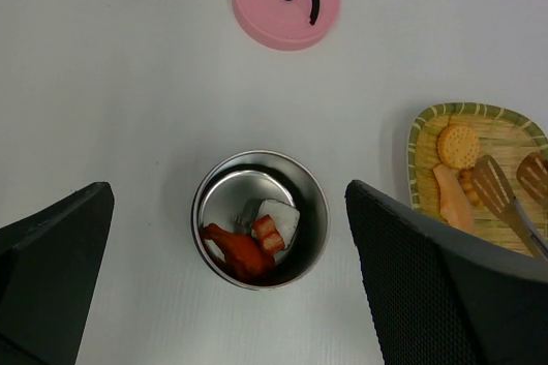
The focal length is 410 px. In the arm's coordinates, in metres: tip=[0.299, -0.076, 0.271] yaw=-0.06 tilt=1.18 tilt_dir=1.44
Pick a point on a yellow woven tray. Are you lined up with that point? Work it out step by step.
Yellow woven tray: at (509, 135)
Spot straight below the gripper: (192, 234)
Gap right in the picture ≈ 0.344 m
Gap up in the picture ≈ 0.108 m
Picture right, in the arm's axes = (cos(yaw), sin(yaw)) = (cos(-0.06), sin(-0.06)) = (0.998, -0.060)
Picture up, in the arm's axes = (-sin(yaw), cos(yaw)) = (0.060, 0.998)
Move = gap right × picture right + gap up × picture up = 0.344 × (0.998, -0.060) + 0.108 × (0.060, 0.998) = (0.350, 0.087) m
New position = tip + move = (0.299, -0.076) + (0.350, 0.087) = (0.649, 0.011) m
Length of the move = √(0.350² + 0.087²) = 0.361 m
Lined up (within 0.02 m)? 0.361 ≥ 0.02, so no
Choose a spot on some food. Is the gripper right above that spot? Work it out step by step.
Food: at (458, 148)
Spot straight below the gripper: (192, 234)
Gap right in the picture ≈ 0.281 m
Gap up in the picture ≈ 0.092 m
Picture right, in the arm's axes = (cos(yaw), sin(yaw)) = (cos(-0.06), sin(-0.06)) = (0.998, -0.060)
Picture up, in the arm's axes = (-sin(yaw), cos(yaw)) = (0.060, 0.998)
Move = gap right × picture right + gap up × picture up = 0.281 × (0.998, -0.060) + 0.092 × (0.060, 0.998) = (0.286, 0.075) m
New position = tip + move = (0.299, -0.076) + (0.286, 0.075) = (0.585, -0.001) m
Length of the move = √(0.286² + 0.075²) = 0.296 m
Lined up (within 0.02 m)? 0.296 ≥ 0.02, so no
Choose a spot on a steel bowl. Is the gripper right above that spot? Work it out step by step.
Steel bowl: at (251, 177)
Spot straight below the gripper: (192, 234)
Gap right in the picture ≈ 0.059 m
Gap up in the picture ≈ 0.059 m
Picture right, in the arm's axes = (cos(yaw), sin(yaw)) = (cos(-0.06), sin(-0.06)) = (0.998, -0.060)
Picture up, in the arm's axes = (-sin(yaw), cos(yaw)) = (0.060, 0.998)
Move = gap right × picture right + gap up × picture up = 0.059 × (0.998, -0.060) + 0.059 × (0.060, 0.998) = (0.062, 0.055) m
New position = tip + move = (0.299, -0.076) + (0.062, 0.055) = (0.361, -0.021) m
Length of the move = √(0.062² + 0.055²) = 0.083 m
Lined up (within 0.02 m)? 0.083 ≥ 0.02, so no
